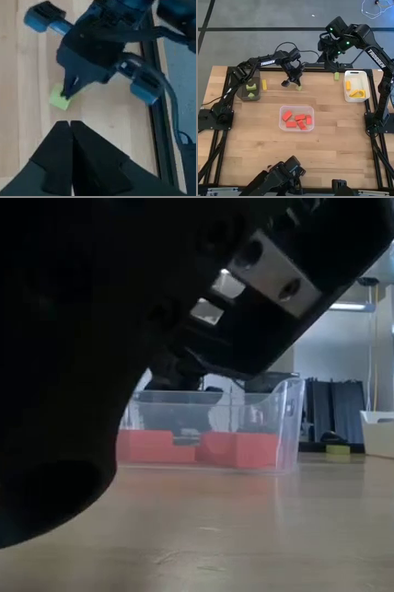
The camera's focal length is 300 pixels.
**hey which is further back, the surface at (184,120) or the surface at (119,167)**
surface at (184,120)

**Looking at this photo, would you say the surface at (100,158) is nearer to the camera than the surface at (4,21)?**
Yes

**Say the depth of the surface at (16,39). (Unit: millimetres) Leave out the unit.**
450

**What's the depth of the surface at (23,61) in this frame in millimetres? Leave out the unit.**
444

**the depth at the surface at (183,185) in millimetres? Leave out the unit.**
432

